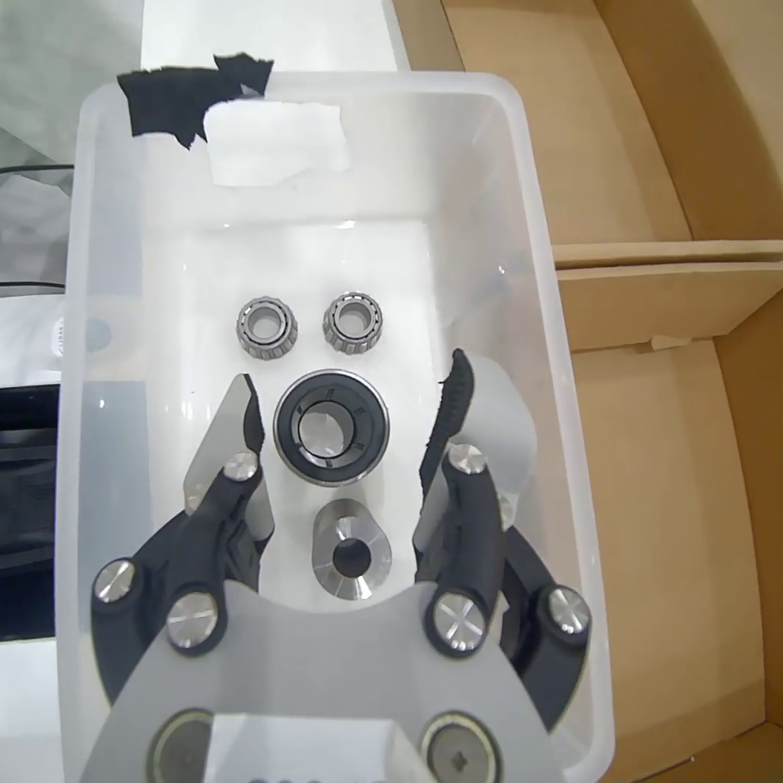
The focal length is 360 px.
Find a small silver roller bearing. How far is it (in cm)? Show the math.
Location: (266, 327)
Endpoints: (256, 298), (276, 358)
Size in pixels = sqrt((276 - 256)**2 + (358 - 298)**2) = 63 px
Real size ~ 3.9 cm
Depth = focal length * real size / size in pixels = 360 * 3.9 / 63 = 22.3 cm
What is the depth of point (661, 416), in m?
0.234
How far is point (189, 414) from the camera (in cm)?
22.0
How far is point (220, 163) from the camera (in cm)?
18.8
